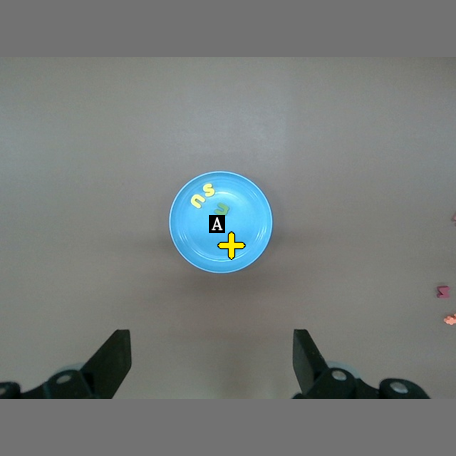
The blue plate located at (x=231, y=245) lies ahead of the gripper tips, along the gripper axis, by 15.4 inches.
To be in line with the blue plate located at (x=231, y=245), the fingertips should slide 0.5 inches right.
